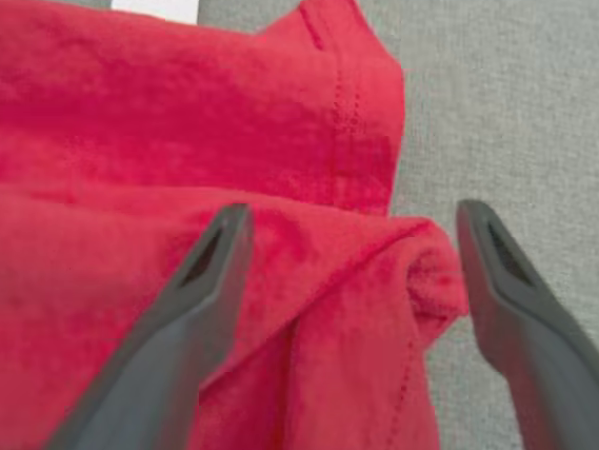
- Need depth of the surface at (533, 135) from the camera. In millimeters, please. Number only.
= 177
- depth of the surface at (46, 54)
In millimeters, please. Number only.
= 129
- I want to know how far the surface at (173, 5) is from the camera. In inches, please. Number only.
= 6.5
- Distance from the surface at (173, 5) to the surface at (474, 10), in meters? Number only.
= 0.119
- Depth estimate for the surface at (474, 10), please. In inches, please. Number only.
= 7.9
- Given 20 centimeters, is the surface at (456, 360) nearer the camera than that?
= Yes
